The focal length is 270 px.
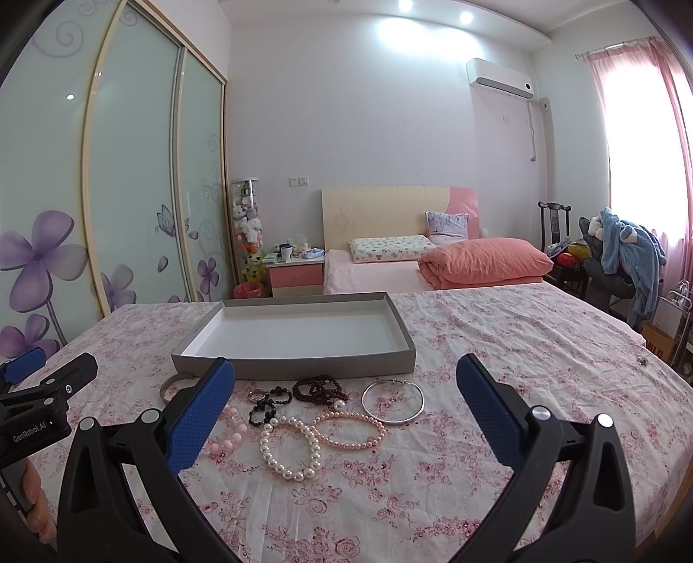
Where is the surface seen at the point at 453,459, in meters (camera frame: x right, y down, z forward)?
(0.094, 0.156, 0.183)

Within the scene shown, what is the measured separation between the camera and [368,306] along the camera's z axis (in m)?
0.495

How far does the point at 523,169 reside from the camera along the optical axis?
2285 mm

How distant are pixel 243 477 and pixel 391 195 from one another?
7.629 feet

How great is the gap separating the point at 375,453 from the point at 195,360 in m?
0.245

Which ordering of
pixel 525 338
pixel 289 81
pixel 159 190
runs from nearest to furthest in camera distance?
pixel 525 338 → pixel 159 190 → pixel 289 81

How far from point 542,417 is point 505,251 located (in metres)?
1.440

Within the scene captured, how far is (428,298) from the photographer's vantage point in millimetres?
544

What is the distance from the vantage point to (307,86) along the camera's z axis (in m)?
1.974

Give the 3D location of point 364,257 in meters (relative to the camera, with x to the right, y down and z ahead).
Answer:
(0.134, -0.176, 1.938)

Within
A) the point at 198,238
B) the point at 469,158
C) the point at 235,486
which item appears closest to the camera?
the point at 235,486

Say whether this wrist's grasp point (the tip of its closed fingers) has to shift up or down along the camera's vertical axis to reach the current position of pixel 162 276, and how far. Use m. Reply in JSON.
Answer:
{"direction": "up", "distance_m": 0.066}

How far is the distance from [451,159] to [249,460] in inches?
105.53

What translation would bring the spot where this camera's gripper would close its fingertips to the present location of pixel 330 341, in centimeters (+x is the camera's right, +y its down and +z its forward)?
(-2.5, 5.5, 26.6)

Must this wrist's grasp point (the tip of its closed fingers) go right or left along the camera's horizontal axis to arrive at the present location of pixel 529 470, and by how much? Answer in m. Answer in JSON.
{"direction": "right", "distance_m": 0.041}

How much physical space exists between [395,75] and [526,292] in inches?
97.04

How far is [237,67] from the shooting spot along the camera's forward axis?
6.018ft

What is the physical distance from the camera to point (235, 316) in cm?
48.6

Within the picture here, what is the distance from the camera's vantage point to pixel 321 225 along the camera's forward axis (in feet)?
7.719

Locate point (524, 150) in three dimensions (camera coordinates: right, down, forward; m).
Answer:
(1.984, -1.454, 2.222)

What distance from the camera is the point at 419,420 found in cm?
23.7

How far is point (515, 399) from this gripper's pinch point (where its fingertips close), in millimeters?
82

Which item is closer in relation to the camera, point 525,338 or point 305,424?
point 305,424

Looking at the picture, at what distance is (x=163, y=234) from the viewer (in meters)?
1.280

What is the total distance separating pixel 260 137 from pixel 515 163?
103.23 inches

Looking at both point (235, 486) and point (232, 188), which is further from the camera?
point (232, 188)
